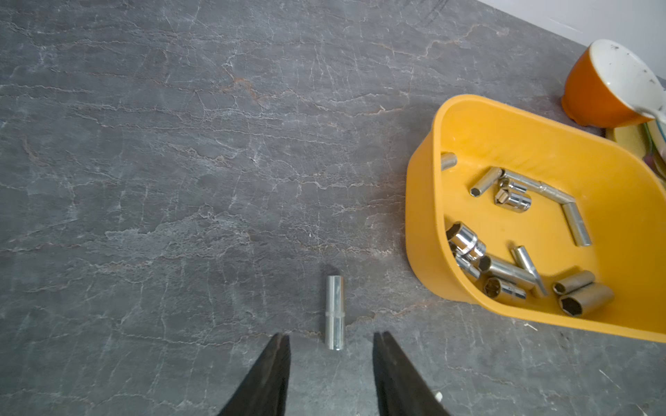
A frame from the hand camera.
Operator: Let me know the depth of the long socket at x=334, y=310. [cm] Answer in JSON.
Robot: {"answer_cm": 17.1}
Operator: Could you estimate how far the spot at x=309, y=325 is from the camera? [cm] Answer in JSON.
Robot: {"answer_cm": 17.5}
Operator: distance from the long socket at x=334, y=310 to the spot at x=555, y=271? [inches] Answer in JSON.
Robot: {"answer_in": 9.4}
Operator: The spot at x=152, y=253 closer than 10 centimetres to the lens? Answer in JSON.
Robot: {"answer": false}
